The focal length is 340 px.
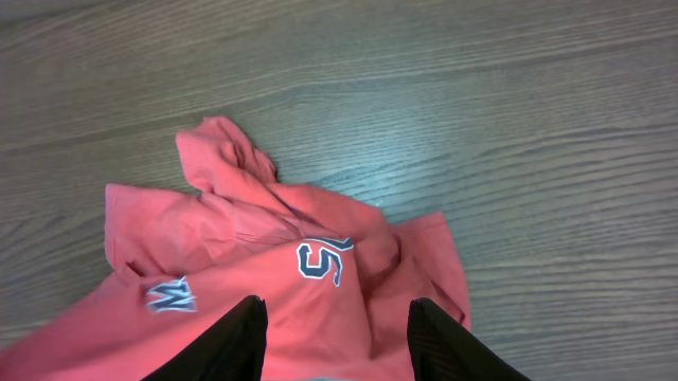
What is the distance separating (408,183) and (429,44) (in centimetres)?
15.4

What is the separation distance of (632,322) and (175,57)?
1.839ft

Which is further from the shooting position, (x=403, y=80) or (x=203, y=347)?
(x=403, y=80)

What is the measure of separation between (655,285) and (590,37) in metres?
0.256

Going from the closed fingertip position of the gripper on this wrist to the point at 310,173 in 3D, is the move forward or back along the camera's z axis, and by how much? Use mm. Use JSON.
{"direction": "forward", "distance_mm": 280}

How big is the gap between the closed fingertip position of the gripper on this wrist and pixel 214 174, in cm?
29.8

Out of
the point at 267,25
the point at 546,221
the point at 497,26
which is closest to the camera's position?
the point at 546,221

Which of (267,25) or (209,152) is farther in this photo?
(267,25)

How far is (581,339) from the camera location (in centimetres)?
33.2

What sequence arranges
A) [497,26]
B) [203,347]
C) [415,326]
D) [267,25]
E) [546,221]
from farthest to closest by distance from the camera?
1. [267,25]
2. [497,26]
3. [546,221]
4. [415,326]
5. [203,347]

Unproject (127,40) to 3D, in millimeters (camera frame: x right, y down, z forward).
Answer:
(-254, -181, 414)

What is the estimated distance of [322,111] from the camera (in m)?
0.380

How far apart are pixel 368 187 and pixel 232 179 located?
143 millimetres

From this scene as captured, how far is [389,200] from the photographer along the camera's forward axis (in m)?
0.363

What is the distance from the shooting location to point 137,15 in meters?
0.416

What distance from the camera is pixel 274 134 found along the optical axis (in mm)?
383

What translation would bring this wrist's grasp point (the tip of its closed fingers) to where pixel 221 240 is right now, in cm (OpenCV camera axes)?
(-12.0, 1.9, 26.6)

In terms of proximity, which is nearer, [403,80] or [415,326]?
[415,326]

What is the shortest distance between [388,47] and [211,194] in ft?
0.822

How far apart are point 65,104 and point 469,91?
47.6cm

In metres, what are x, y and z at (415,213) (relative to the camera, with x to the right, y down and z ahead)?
(0.083, 0.025, 0.359)

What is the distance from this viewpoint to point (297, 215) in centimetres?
36.1

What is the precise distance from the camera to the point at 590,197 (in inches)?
13.46

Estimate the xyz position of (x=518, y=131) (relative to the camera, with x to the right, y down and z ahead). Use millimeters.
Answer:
(190, -60, 355)

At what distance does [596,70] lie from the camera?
13.84 inches

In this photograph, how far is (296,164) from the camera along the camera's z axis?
37.8cm

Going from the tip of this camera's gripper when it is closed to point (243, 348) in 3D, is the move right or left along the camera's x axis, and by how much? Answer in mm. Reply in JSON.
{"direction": "left", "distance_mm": 20}
